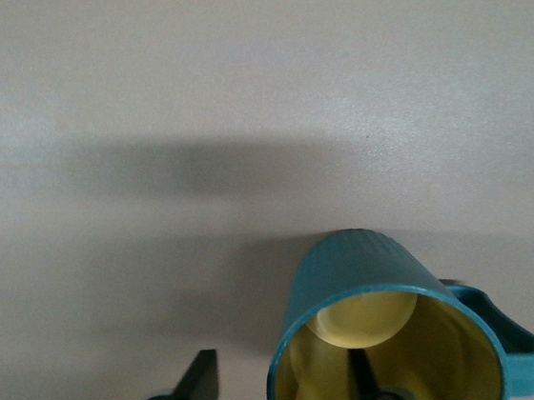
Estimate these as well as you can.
What's the lateral misalignment of the cup located at (381, 324) relative to the jaws? Use m.
right: 0.054
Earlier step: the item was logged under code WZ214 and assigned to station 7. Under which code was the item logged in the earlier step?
WZ214
How far ahead, along the approach direction, is the cup located at (381, 324) from the gripper fingers? Use m. Leave out the unit.
0.050
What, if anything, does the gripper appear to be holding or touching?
The gripper does not clearly hold anything, although one dark finger appears at the opening of the cup.
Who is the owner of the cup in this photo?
The photo cannot tell.
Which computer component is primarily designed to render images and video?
The graphics processing unit (GPU)
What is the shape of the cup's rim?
Round
